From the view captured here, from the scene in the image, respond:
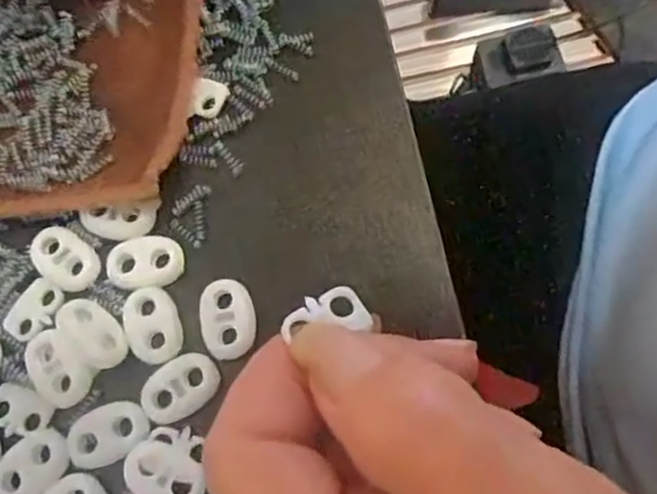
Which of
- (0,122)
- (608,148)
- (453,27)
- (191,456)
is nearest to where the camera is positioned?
(191,456)

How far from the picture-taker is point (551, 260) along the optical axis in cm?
43.7

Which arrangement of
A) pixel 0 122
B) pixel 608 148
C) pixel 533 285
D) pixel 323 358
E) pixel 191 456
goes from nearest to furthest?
1. pixel 323 358
2. pixel 191 456
3. pixel 0 122
4. pixel 608 148
5. pixel 533 285

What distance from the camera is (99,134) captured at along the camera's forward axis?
208 millimetres

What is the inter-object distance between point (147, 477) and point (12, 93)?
0.422 feet

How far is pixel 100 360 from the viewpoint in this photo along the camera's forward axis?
186mm

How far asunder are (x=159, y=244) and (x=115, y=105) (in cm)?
5.0

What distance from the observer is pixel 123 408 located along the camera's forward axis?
0.610ft

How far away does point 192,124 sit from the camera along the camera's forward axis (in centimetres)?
20.8

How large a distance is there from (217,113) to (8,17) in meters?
0.079

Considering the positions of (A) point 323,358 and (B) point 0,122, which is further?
(B) point 0,122

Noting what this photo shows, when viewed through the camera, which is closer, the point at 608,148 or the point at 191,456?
the point at 191,456

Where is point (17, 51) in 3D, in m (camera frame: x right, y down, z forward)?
(-0.102, -0.064, 0.218)

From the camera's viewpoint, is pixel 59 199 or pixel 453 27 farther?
pixel 453 27

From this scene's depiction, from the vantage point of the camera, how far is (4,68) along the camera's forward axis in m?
0.216

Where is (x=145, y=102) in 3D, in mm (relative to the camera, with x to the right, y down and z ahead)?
(-58, -46, 212)

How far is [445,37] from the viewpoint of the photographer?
718 millimetres

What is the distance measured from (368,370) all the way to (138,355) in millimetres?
92

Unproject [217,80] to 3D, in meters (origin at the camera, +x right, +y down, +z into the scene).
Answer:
(-0.035, -0.053, 0.213)

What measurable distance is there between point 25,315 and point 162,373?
0.047 meters

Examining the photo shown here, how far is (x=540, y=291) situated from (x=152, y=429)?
0.307 m

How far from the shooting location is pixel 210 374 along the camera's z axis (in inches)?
7.34

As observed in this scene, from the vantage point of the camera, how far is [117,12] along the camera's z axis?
0.219 meters
